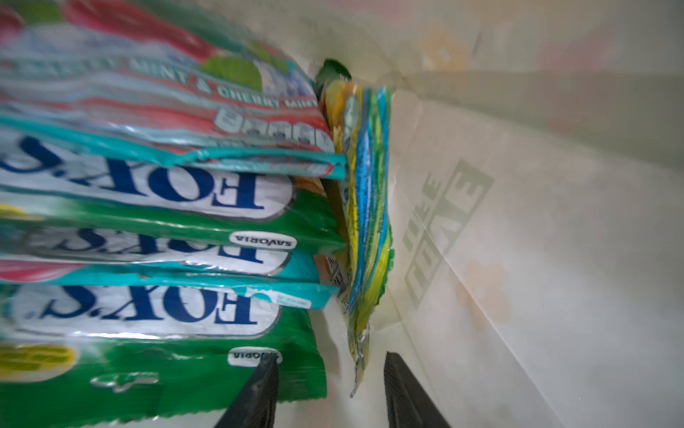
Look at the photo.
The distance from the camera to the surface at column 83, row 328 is 3 in.
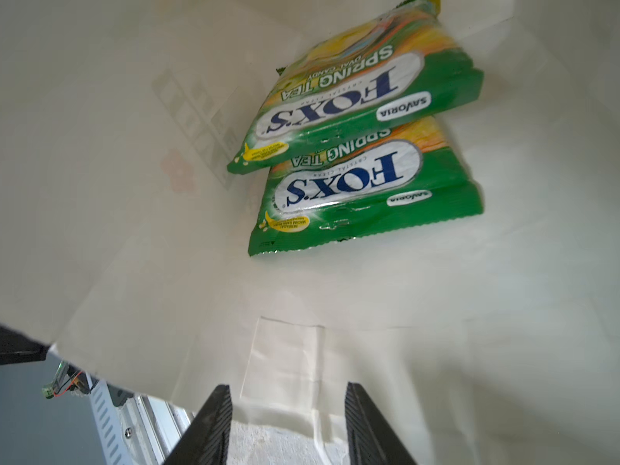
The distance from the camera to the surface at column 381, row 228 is 7 in.
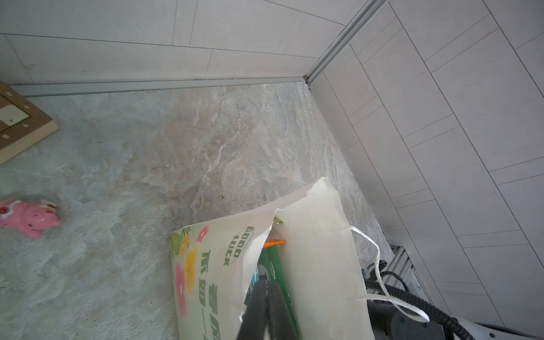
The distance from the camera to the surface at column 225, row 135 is 19 in.
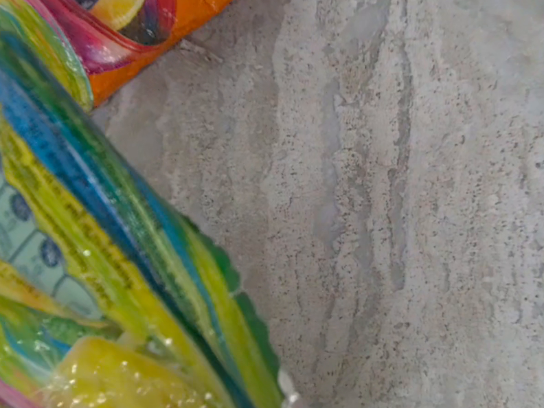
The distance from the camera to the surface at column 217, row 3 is 7 in.
